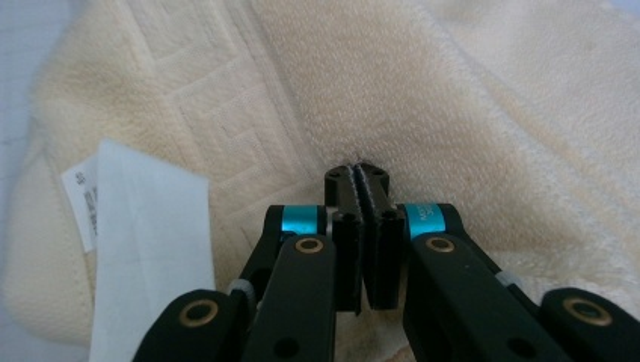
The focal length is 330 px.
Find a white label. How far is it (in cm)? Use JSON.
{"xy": [144, 249], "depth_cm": 9.5}
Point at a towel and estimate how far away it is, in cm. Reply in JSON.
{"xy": [453, 97], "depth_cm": 11.1}
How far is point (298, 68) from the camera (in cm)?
13.8
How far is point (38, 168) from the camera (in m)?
0.128
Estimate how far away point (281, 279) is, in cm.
6.1
